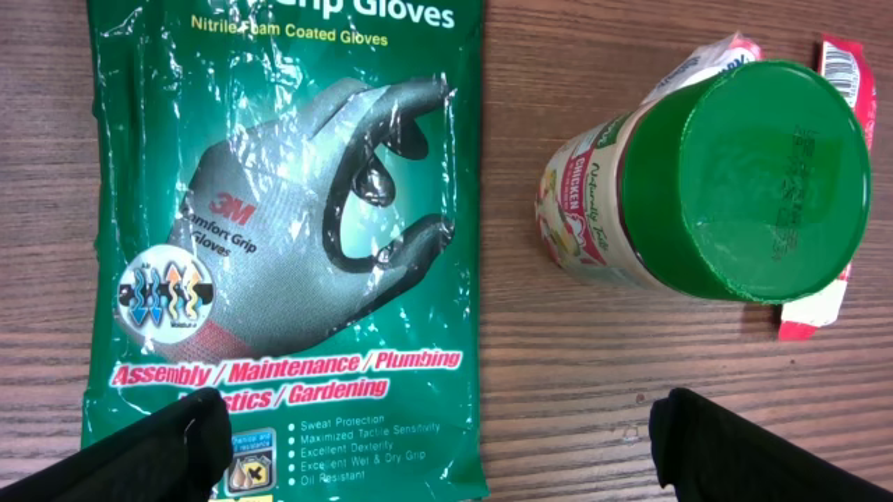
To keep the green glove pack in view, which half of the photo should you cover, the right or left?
Right.
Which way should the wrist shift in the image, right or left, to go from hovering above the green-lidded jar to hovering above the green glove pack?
Left.
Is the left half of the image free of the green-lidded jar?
Yes.
